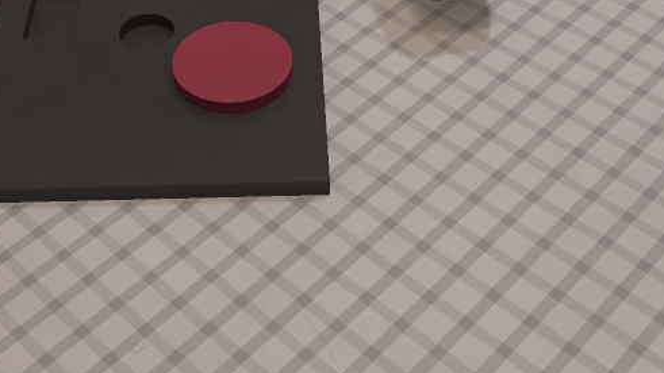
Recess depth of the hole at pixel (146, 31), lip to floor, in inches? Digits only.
0.3
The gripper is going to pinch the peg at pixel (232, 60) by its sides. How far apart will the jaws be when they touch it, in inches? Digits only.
2.2
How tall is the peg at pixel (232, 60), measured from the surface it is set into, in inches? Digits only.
0.3
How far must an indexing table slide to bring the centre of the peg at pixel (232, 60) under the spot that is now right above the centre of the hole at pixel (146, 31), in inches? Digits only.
2.0
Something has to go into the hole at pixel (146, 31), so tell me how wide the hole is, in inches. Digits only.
1.1
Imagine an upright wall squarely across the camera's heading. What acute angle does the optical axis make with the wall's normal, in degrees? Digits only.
49
